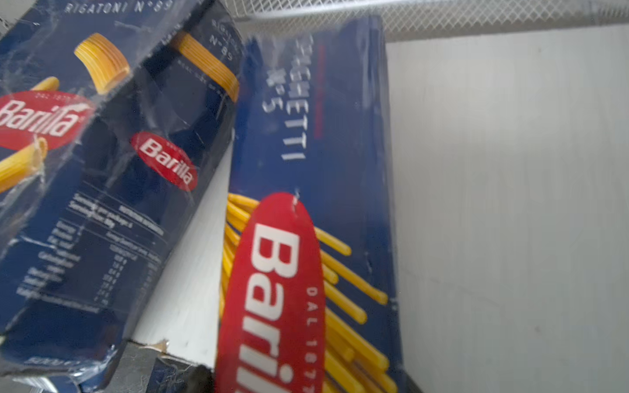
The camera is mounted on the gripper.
From the look of it, the surface at column 199, row 151 is fifteen centimetres from the camera.
In this image, the depth of the spaghetti box located at column 330, row 129 is roughly nine centimetres.
In this image, the depth of the surface at column 590, row 122 is roughly fourteen centimetres.
Weighing the surface at column 146, row 67 against the surface at column 1, row 319 for camera distance, the nearer is the surface at column 1, row 319.
Straight-line distance, the surface at column 1, row 319 to the spaghetti box located at column 330, row 129: eleven centimetres.
Comparing how far the surface at column 28, row 149 and the surface at column 601, row 345 are from the camera, the farther is the surface at column 28, row 149.
From the viewpoint of this photo, the surface at column 123, row 248 is eleven centimetres away.
The surface at column 199, row 151 and the surface at column 601, row 345 are eighteen centimetres apart.
